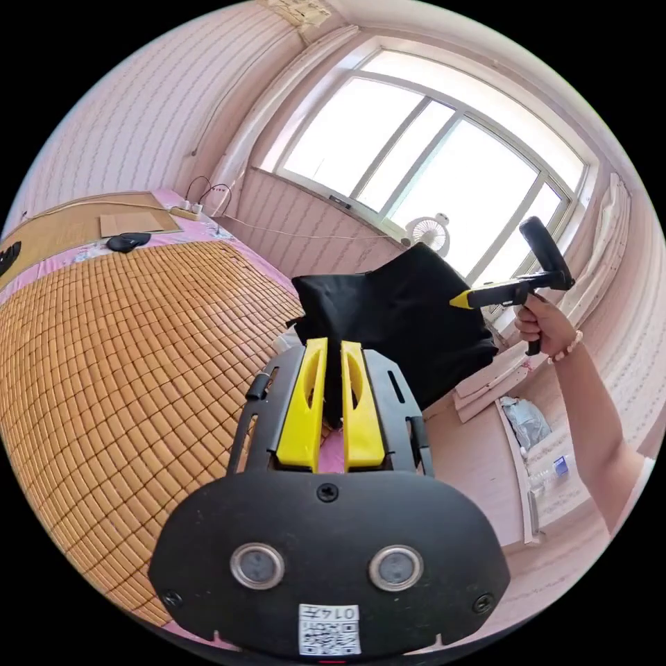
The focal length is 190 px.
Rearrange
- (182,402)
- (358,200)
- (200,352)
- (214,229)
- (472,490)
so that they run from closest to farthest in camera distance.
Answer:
(182,402)
(200,352)
(472,490)
(214,229)
(358,200)

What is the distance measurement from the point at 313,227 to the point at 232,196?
2.692 feet

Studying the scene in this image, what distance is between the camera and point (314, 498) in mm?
43

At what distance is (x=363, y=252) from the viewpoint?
117.5 cm

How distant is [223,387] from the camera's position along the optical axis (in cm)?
35.1

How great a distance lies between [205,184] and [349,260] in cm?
151.7

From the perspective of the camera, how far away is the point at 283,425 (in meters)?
0.070

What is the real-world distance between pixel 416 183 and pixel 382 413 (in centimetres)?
152.9

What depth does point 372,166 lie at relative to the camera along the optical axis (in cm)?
104.5

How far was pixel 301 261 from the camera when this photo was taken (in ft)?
4.444

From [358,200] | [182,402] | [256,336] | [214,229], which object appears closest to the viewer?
[182,402]

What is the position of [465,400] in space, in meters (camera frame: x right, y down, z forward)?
(0.812, 0.386, 1.033)

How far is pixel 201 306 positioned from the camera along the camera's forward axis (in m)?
0.457

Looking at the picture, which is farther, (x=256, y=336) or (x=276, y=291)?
(x=276, y=291)

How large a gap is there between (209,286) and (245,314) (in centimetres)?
16.7

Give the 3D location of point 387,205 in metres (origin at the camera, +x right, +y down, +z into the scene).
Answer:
(0.350, -0.915, 1.128)

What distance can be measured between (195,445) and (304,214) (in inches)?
56.54

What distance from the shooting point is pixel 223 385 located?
0.355 m

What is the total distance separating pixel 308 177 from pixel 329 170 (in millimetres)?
181

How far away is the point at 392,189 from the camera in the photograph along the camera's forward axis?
42.96 inches

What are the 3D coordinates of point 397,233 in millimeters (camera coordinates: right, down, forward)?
(399, -691, 1138)

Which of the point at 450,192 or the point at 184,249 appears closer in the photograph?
the point at 184,249
